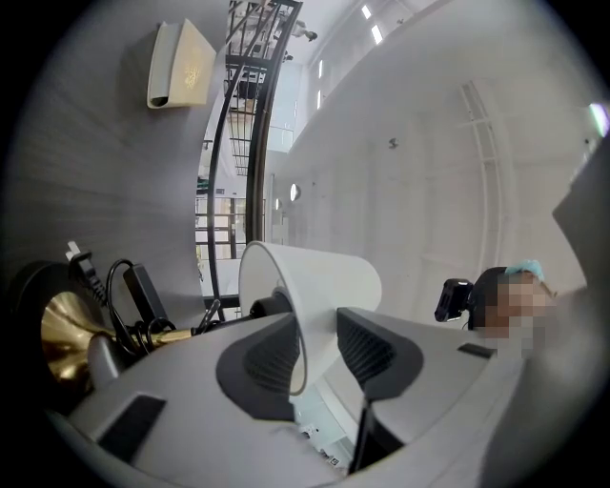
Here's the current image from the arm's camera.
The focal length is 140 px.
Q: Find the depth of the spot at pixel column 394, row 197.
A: 267.4cm
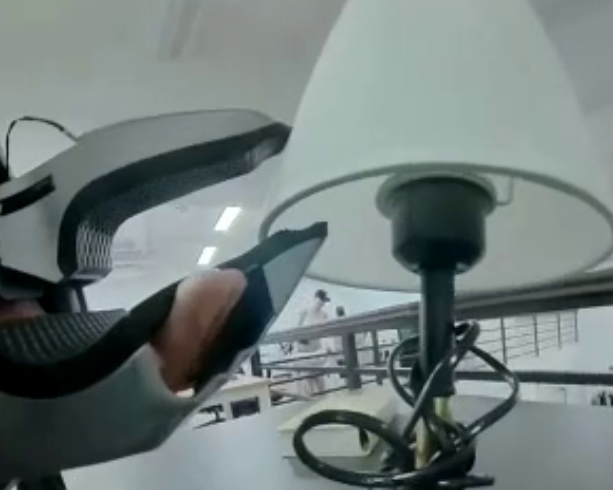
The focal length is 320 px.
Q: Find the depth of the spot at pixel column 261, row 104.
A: 324.5cm
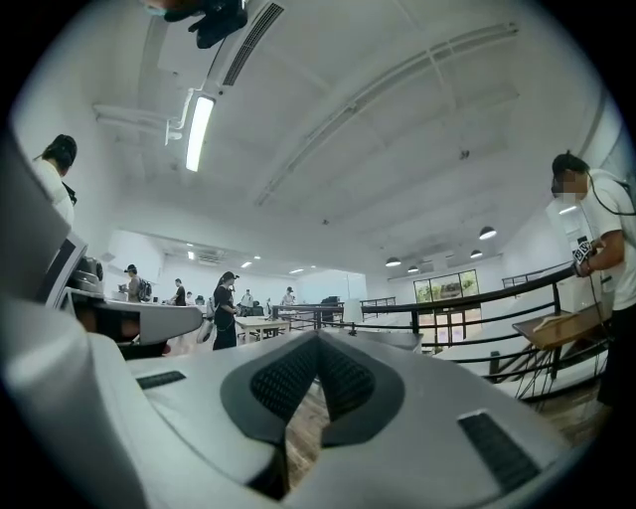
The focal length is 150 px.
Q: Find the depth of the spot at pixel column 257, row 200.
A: 335.3cm
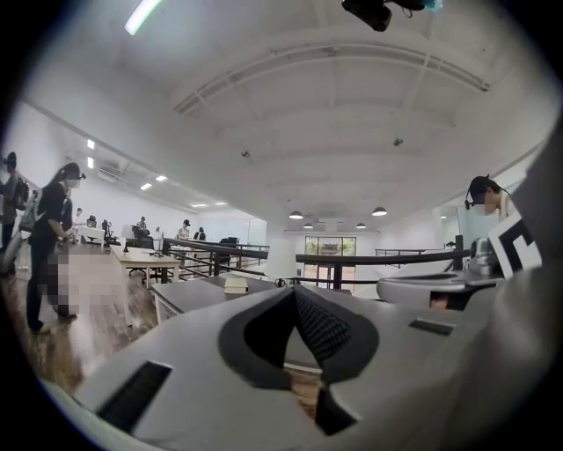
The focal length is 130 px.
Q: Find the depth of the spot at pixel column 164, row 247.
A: 195.2cm
